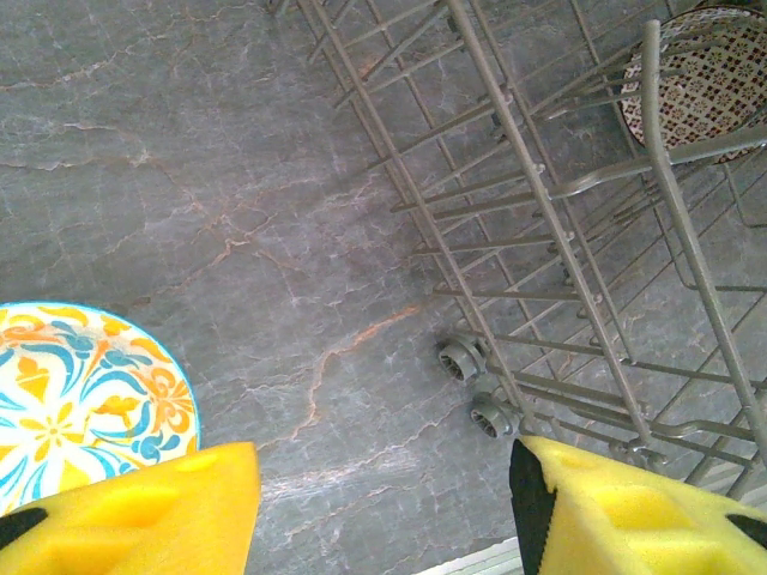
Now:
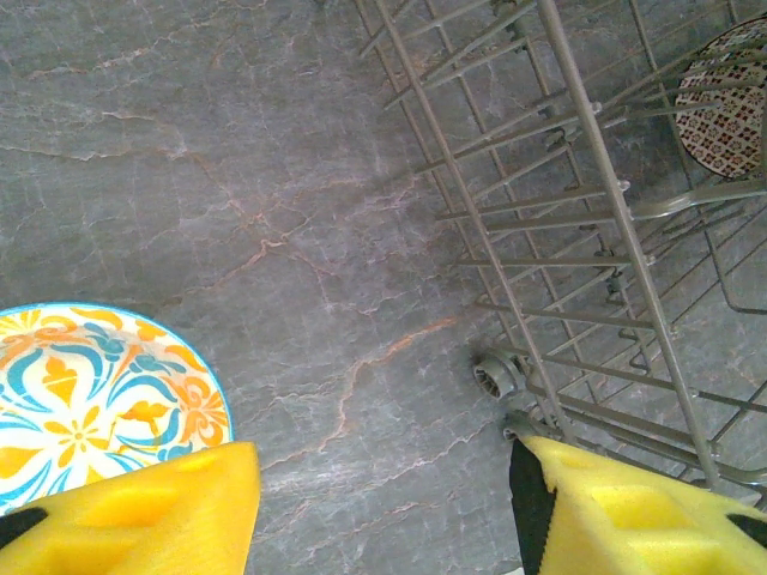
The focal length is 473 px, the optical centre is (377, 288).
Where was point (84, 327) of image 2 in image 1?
[52, 325]
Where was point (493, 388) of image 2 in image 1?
[457, 372]
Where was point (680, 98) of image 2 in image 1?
[625, 89]
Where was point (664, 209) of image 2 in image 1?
[576, 187]
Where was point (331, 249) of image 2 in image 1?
[294, 246]
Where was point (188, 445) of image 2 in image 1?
[159, 434]
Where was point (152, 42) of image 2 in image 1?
[110, 55]
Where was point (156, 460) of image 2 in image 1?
[130, 452]
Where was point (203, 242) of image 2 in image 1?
[168, 244]
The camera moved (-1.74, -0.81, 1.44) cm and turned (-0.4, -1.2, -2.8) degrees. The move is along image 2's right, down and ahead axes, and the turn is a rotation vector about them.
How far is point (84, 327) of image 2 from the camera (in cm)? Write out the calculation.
Same point in image 1: (52, 325)
Lens distortion: small
Corrected for the turn = (52, 325) rotated by (0.4, 1.2, 2.8) degrees = (65, 306)
Shift in y = 306 - 327 = -21 px
Pixels from centre = 306 - 288 = 18 px
Depth = (focal length · move down - pixels from centre · move ahead) / shift = (473 · (-0.81) - 18 · 1.44) / (-21) = (-383.13 - 25.92) / (-21) = -409.05 / (-21) = 19.5 cm
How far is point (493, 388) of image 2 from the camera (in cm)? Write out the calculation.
Same point in image 1: (457, 372)
Lens distortion: small
Corrected for the turn = (457, 372) rotated by (0.4, 1.2, 2.8) degrees = (463, 373)
Shift in x = 463 - 493 = -30 px
Pixels from centre = 463 - 377 = 86 px
Depth = (focal length · move right - pixels from centre · move ahead) / shift = (473 · (-1.74) - 86 · 1.44) / (-30) = (-823.02 - 123.84) / (-30) = -946.86 / (-30) = 31.6 cm
